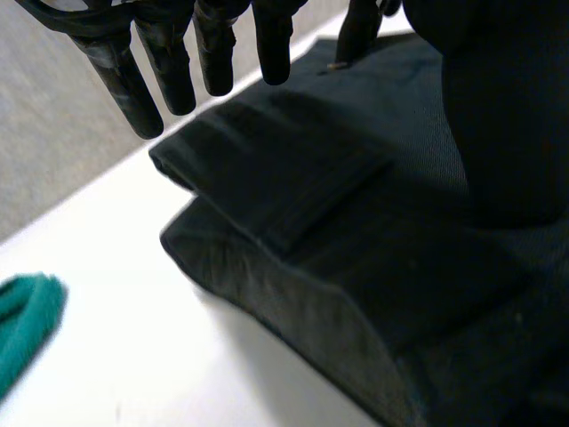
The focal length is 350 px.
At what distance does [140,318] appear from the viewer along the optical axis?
0.228 meters

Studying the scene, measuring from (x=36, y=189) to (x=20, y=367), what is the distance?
1.398ft

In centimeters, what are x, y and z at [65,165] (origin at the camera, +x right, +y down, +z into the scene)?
(-36.8, -8.5, 57.8)

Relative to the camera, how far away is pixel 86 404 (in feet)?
0.626

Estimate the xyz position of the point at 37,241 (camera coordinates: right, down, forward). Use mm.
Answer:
(-337, 34, 471)

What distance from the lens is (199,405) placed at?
0.160 meters

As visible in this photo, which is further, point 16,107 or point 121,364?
point 16,107

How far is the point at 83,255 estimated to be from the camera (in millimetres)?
351

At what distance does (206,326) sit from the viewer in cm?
19.7

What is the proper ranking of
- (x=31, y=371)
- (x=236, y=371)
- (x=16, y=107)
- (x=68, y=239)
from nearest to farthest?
(x=236, y=371)
(x=31, y=371)
(x=68, y=239)
(x=16, y=107)

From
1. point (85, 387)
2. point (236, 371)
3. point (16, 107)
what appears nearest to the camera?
point (236, 371)

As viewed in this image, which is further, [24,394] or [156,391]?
[24,394]

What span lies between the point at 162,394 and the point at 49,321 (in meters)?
0.147

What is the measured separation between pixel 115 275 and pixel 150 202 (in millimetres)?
112

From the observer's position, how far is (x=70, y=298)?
0.955ft

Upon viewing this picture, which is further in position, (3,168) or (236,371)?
(3,168)

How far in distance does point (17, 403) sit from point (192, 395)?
0.448 feet

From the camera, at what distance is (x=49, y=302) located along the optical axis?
0.274 m

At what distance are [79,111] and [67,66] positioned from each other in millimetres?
69

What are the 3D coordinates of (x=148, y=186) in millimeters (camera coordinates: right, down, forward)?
(-169, -37, 429)

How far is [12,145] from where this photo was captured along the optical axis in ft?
1.753

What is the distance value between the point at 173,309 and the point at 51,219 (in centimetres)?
43.4

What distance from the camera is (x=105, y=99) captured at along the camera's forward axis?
583 millimetres
